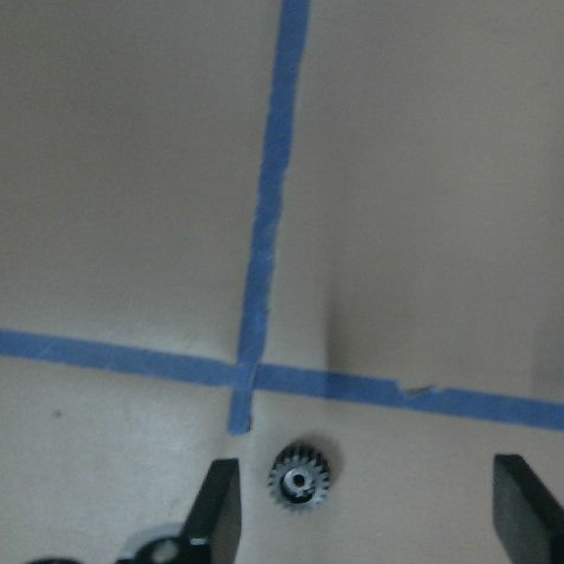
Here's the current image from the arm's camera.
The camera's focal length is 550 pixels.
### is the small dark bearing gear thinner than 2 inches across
yes

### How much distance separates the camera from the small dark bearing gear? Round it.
8 inches

